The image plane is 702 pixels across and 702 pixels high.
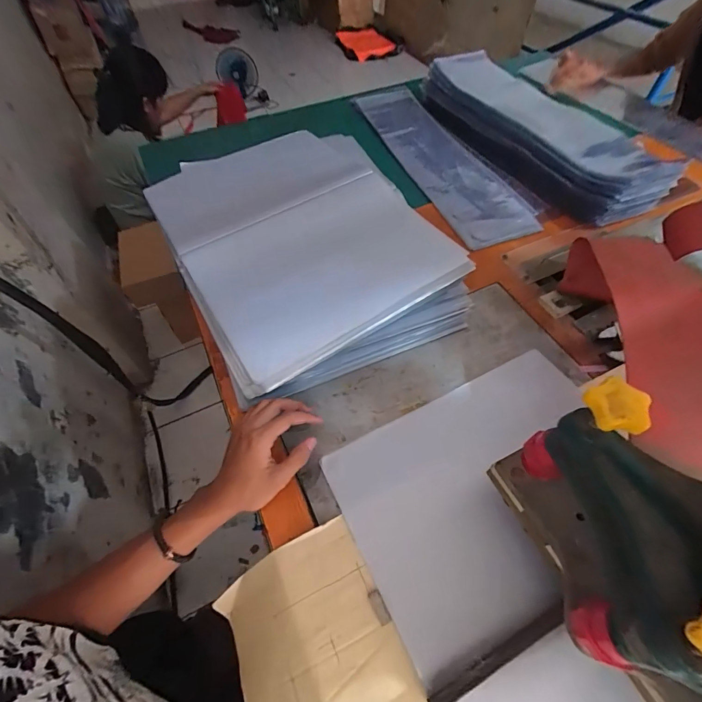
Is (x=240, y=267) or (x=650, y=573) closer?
(x=650, y=573)

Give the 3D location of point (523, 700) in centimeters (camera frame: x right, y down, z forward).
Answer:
(14.6, 29.5, 31.3)

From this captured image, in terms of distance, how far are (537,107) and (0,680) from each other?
1076 mm

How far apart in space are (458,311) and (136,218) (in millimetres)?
1562

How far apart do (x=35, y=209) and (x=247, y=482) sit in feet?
3.723

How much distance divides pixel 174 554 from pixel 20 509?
1.646 feet

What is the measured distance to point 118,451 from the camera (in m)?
1.092

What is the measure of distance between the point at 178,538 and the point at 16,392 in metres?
0.651

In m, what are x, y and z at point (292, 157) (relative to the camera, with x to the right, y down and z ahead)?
(-0.101, -0.338, 0.648)

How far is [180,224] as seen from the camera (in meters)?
0.585

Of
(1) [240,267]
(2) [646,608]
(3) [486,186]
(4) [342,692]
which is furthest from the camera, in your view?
(3) [486,186]

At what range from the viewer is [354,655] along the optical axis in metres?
0.333

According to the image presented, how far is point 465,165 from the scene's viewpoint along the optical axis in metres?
0.741

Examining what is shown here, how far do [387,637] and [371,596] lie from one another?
3.4 cm

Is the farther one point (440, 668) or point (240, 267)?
point (240, 267)

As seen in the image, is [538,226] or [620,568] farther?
[538,226]

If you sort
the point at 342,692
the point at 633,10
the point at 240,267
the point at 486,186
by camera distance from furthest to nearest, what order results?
the point at 633,10
the point at 486,186
the point at 240,267
the point at 342,692

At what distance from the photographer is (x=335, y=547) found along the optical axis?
380 mm

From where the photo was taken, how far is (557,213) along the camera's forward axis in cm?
65.0

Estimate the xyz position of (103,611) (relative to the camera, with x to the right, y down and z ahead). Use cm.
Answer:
(-22.7, 23.9, 34.0)

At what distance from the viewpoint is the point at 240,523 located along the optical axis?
43.99 inches

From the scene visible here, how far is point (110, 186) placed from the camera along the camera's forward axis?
148.4 centimetres

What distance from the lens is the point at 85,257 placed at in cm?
144.1
